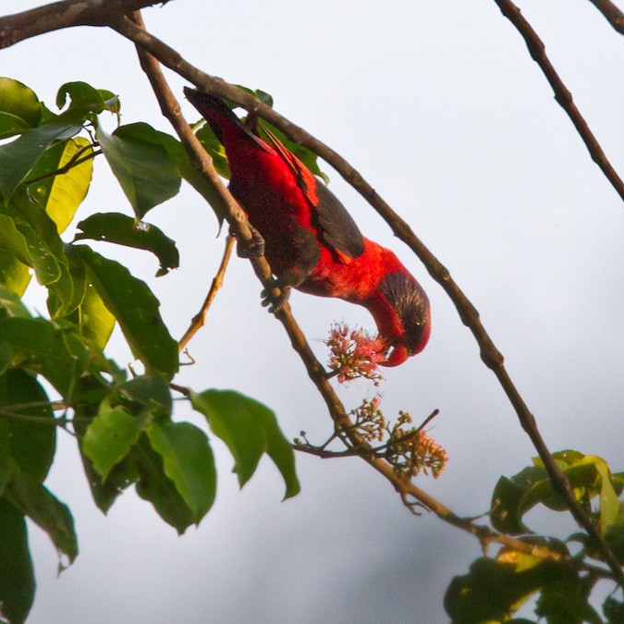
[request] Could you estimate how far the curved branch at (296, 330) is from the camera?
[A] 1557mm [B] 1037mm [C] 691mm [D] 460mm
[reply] [B] 1037mm
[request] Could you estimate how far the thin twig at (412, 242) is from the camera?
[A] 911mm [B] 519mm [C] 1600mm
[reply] [A] 911mm
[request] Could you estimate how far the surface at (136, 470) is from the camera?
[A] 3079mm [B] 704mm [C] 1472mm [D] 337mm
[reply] [B] 704mm
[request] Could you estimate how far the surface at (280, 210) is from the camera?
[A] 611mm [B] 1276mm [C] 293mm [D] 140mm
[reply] [B] 1276mm
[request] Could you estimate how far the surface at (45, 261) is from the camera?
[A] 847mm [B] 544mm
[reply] [A] 847mm
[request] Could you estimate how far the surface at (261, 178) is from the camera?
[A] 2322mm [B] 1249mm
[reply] [B] 1249mm
